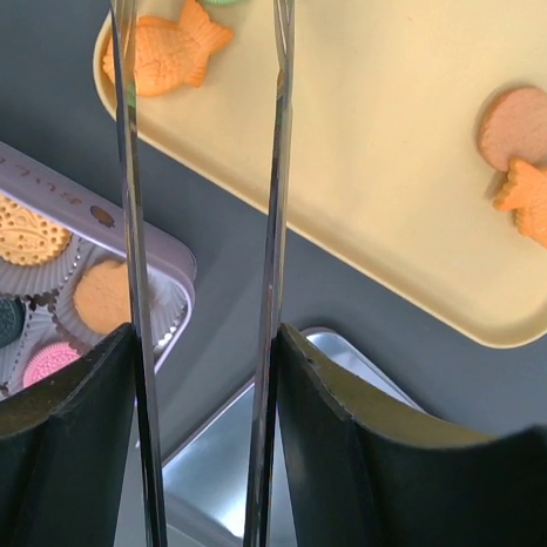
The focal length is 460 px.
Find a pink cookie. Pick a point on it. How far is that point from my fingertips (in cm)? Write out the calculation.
Where the fingertips would meet: at (205, 331), depth ≈ 14.9 cm
Pink cookie: at (56, 356), depth ≈ 26.3 cm
Ahead = object depth - fingertip depth = 26.3 - 14.9 = 11.4 cm
Right of the fingertips ≈ -8.8 cm
Down from the fingertips ≈ 3.0 cm
Straight-line distance = sqrt(ahead^2 + right^2 + down^2) = sqrt(11.4^2 + (-8.8)^2 + 3.0^2) = 14.7 cm
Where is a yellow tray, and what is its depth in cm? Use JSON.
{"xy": [400, 62], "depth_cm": 23.7}
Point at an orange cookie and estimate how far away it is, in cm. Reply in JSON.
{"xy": [20, 235], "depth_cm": 24.7}
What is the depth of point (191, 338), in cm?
29.2
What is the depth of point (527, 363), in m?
0.304
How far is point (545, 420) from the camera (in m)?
0.320
